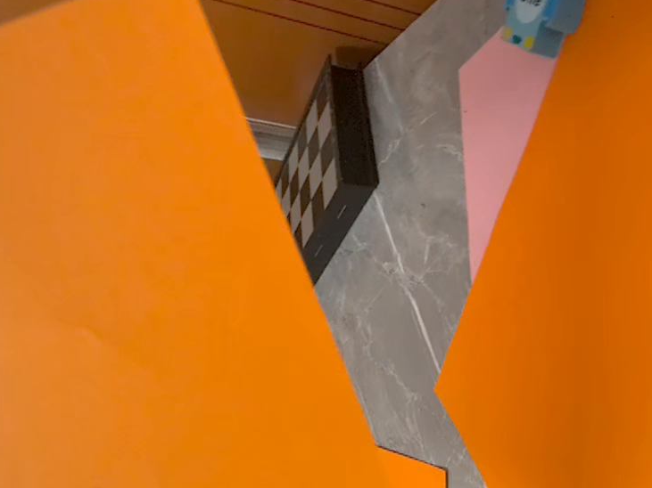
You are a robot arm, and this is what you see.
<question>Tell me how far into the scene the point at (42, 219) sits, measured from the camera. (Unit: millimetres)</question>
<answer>175 millimetres or so.</answer>
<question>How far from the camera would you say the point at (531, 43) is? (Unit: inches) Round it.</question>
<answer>13 inches.</answer>
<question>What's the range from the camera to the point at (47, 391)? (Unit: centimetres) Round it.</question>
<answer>Looks like 18 centimetres.</answer>
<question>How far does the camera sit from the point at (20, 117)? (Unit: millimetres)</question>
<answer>It's 172 millimetres away.</answer>
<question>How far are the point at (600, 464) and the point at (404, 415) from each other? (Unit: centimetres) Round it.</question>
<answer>Straight line: 21 centimetres.</answer>
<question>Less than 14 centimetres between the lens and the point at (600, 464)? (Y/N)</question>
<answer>N</answer>
